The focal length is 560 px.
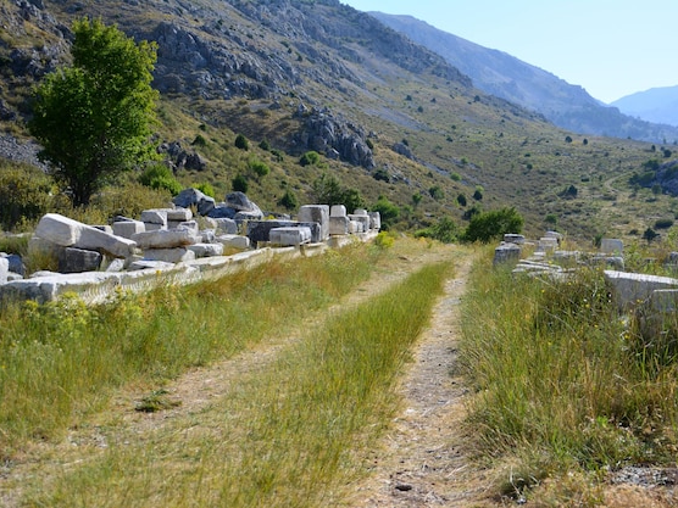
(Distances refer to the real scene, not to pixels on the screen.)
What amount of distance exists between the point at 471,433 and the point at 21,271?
7.26 metres

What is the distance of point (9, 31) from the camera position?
124ft

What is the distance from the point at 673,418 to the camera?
3419mm

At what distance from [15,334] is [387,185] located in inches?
1967

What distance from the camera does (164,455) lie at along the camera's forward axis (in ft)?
11.4

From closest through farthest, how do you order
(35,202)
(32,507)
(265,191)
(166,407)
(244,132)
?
(32,507), (166,407), (35,202), (265,191), (244,132)

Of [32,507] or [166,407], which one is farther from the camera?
[166,407]

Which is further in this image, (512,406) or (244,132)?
(244,132)

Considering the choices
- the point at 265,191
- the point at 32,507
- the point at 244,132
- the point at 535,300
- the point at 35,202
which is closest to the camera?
the point at 32,507

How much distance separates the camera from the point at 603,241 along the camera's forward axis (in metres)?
13.8

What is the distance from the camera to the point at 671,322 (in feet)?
14.2

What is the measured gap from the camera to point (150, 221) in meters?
12.6

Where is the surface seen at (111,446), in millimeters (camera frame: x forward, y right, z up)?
(3359, -1341, -1137)

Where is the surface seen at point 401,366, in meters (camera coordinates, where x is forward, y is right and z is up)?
(5.68, 0.63, -1.13)

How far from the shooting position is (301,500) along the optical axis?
2.95m

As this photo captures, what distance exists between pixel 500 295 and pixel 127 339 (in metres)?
4.79

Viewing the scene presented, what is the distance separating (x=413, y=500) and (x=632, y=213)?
54.8 metres

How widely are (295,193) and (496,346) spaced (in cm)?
3721

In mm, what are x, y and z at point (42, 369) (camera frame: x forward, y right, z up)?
(4334, -2255, -880)

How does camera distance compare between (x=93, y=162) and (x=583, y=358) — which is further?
(x=93, y=162)

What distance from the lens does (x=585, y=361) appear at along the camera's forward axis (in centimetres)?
398

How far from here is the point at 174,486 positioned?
3.00 meters

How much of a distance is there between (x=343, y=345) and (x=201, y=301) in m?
2.59
